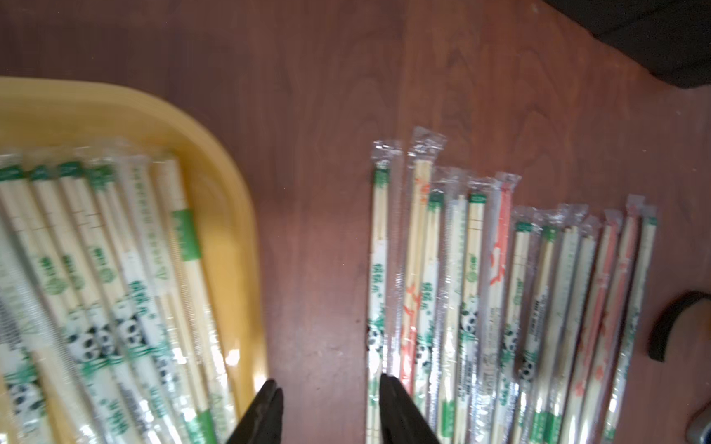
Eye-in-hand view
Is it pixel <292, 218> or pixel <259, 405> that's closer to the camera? Looking at pixel <292, 218> and pixel <259, 405>, what sits nearer the lens is pixel <259, 405>.
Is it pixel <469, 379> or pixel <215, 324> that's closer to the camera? Looking at pixel <469, 379> and pixel <215, 324>, what sits nearer the lens is pixel <215, 324>.
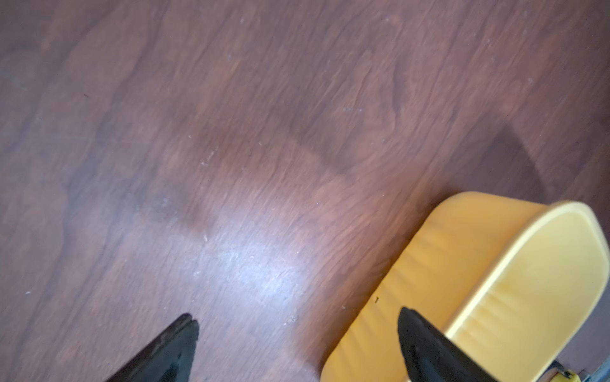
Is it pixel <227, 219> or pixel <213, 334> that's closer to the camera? Looking at pixel <227, 219> and pixel <213, 334>, what sits nearer the lens is pixel <227, 219>.
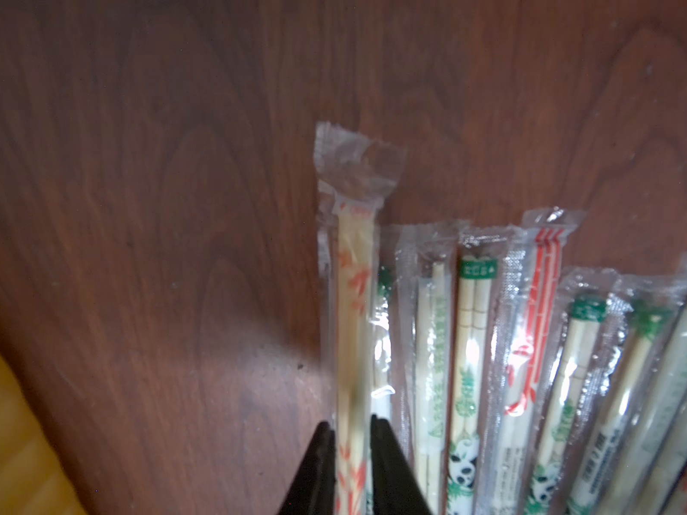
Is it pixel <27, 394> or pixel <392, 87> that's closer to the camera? Looking at pixel <27, 394> and pixel <392, 87>, what sits nearer the lens is pixel <392, 87>.
